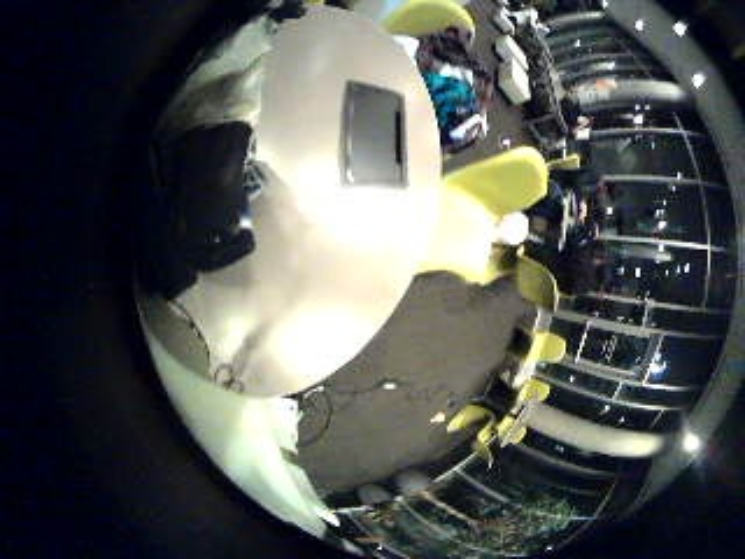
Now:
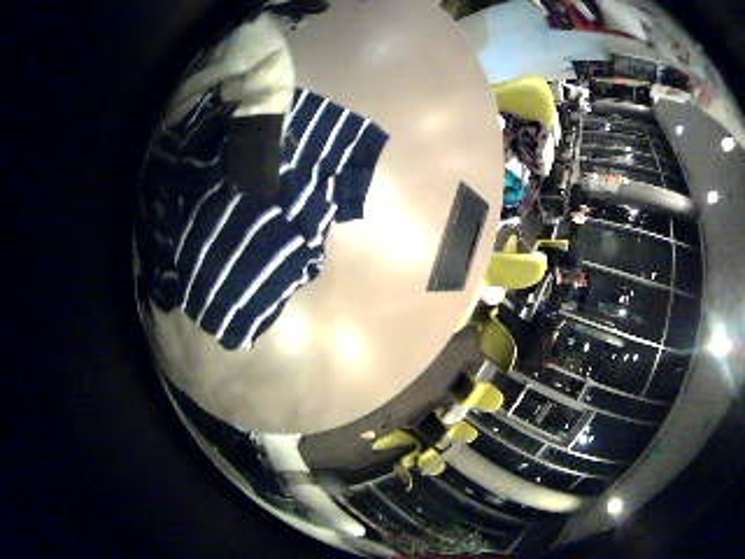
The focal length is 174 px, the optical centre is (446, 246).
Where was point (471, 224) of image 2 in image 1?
[381, 113]
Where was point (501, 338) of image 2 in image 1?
[537, 276]
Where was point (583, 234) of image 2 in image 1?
[596, 152]
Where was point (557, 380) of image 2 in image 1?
[619, 313]
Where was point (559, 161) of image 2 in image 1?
[541, 85]
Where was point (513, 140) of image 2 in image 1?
[433, 50]
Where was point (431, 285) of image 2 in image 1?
[345, 180]
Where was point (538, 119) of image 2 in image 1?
[453, 25]
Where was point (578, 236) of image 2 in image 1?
[592, 156]
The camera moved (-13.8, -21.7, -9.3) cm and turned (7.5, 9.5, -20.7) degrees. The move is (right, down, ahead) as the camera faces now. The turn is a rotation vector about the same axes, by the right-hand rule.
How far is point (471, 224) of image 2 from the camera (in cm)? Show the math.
Same point in image 1: (381, 113)
Lens distortion: too large to triangulate
Depth by eye ~ 39.4 cm
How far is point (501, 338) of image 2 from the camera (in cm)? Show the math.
Same point in image 1: (537, 276)
Lens distortion: too large to triangulate
Depth by eye ~ 130.4 cm
